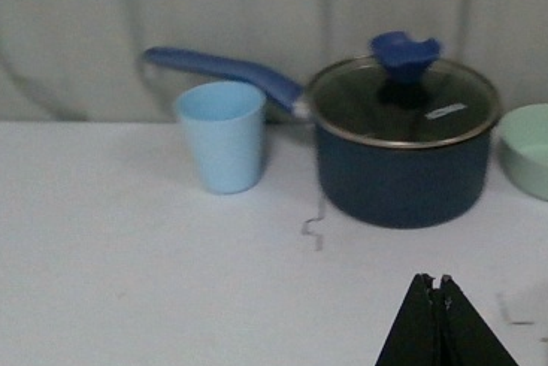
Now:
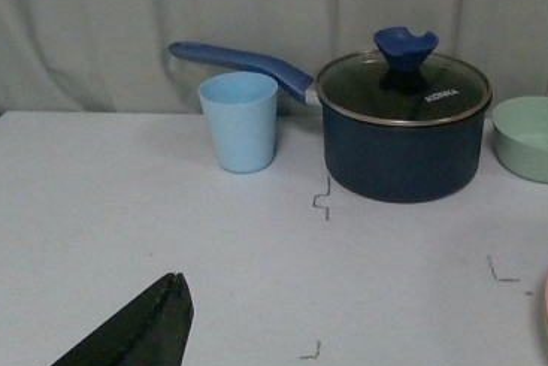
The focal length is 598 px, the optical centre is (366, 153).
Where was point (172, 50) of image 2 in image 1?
[148, 56]
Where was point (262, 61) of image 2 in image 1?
[246, 70]
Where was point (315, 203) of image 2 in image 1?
[307, 230]
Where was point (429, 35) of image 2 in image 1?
[430, 42]
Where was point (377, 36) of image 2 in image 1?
[373, 43]
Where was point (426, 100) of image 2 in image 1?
[428, 118]
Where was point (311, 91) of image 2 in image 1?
[301, 103]
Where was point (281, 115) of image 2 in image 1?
[270, 125]
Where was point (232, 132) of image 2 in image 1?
[213, 150]
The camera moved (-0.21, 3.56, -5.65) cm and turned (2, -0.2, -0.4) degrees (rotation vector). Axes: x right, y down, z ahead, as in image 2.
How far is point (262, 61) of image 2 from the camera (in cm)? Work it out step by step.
Same point in image 1: (246, 70)
Lens distortion: small
With the camera's turn undone = (246, 70) rotated by (-2, 0.2, 0.4) degrees = (249, 90)
Parallax in y = 90 − 61 = 29 px
Pixels from centre = 90 − 153 = -63 px
Depth = (focal length × move down − pixels from centre × move ahead) / parallax = (598 × 3.56 − (-63) × (-5.65)) / 29 = (2128.88 − 355.95) / 29 = 1772.93 / 29 = 61.1 cm
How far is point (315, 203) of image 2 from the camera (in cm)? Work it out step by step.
Same point in image 1: (307, 230)
Lens distortion: small
With the camera's turn undone = (307, 230) rotated by (-2, 0.2, 0.4) degrees = (308, 251)
Parallax in y = 251 − 203 = 48 px
Pixels from centre = 251 − 153 = 98 px
Depth = (focal length × move down − pixels from centre × move ahead) / parallax = (598 × 3.56 − 98 × (-5.65)) / 48 = (2128.88 − (-553.7)) / 48 = 2682.58 / 48 = 55.9 cm
